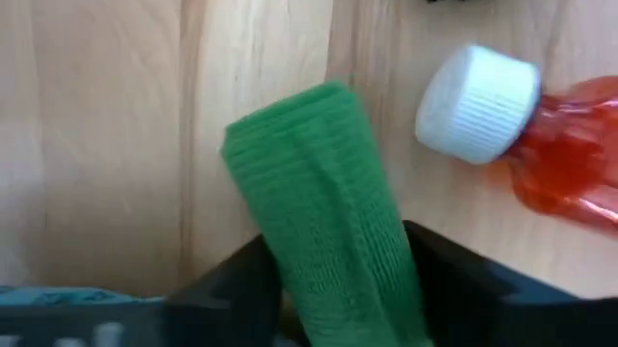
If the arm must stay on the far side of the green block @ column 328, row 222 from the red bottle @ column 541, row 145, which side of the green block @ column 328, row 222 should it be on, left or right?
left

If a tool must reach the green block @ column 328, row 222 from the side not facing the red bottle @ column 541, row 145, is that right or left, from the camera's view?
left

